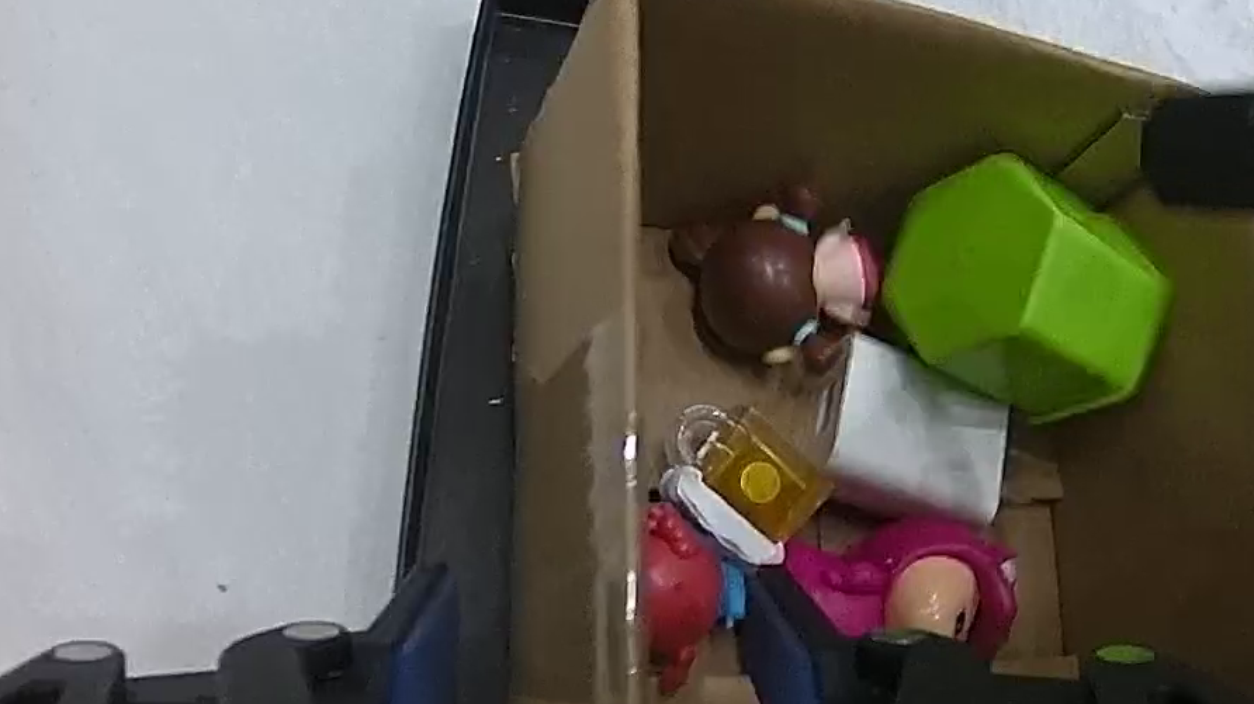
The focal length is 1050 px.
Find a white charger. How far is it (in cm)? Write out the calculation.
Pixel: (918, 443)
Edge pixels: (902, 509), (925, 373)
Size in pixels = sqrt((925 - 902)**2 + (509 - 373)**2) = 138 px
Actual size ~ 3.3 cm
Distance = focal length * actual size / size in pixels = 1050 * 3.3 / 138 = 25.1 cm
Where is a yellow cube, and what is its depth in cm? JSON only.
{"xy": [764, 478], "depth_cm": 22.5}
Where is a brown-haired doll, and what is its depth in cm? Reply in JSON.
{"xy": [771, 288], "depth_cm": 23.8}
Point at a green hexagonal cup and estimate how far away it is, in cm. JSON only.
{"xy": [1031, 288], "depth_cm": 21.3}
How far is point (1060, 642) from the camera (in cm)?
25.2
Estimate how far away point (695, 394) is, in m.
0.250
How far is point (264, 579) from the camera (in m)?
0.228
